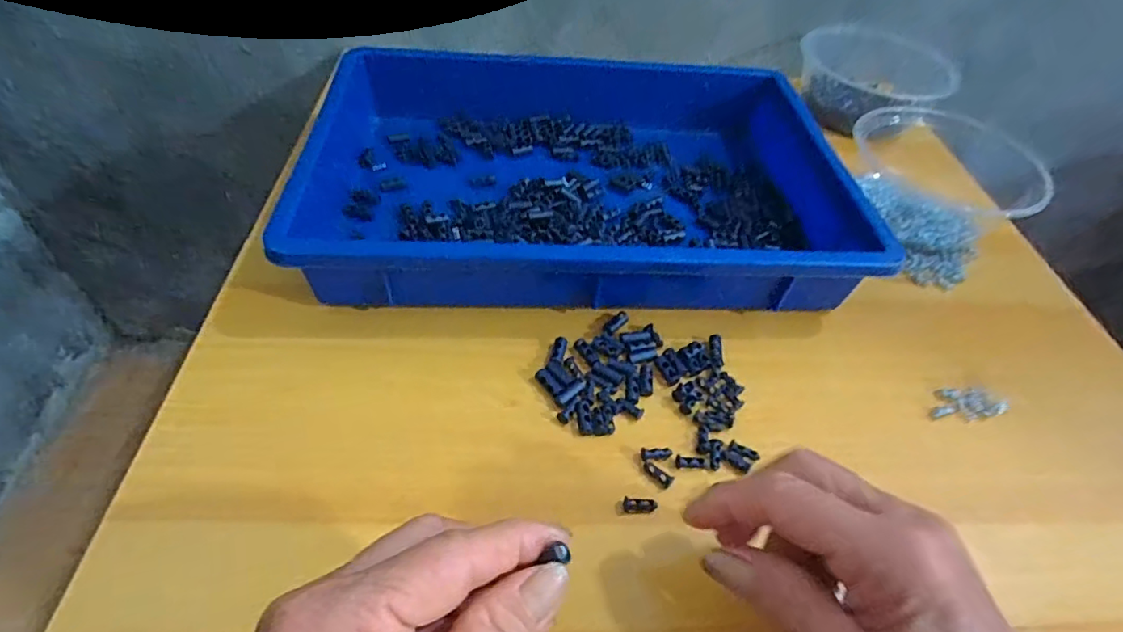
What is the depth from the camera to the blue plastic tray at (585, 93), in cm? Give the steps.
Edge pixels: (263, 241), (902, 245)
Real size across the line of sight ≈ 47.5 cm
Size in pixels = √((902 − 263)² + (245 − 241)²) = 639 px
Focal length ≈ 550 px
Depth = focal length × real size ÷ size in pixels = 550 × 47.5 ÷ 639 = 40.9 cm
